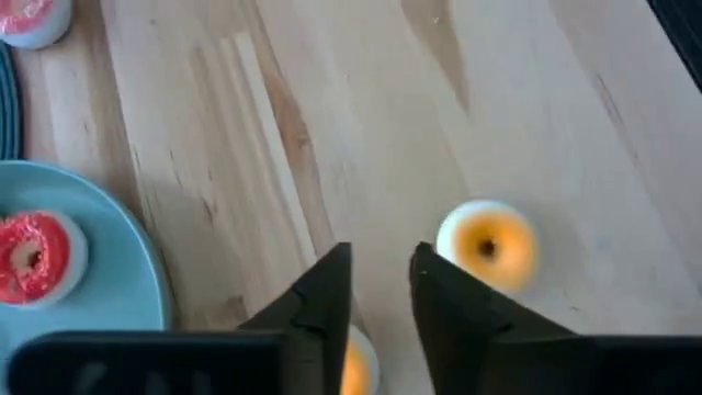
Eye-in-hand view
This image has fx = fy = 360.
fingertips to the tiny orange donut near 358,369: 7.9 centimetres
